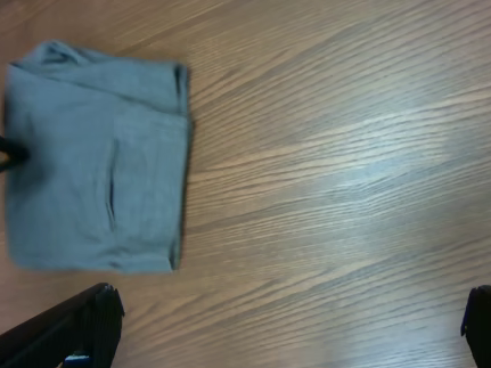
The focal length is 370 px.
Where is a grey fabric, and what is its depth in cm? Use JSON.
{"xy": [97, 117], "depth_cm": 53.0}
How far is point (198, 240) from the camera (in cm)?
50.1
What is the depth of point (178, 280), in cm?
50.7
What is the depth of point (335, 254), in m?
0.449
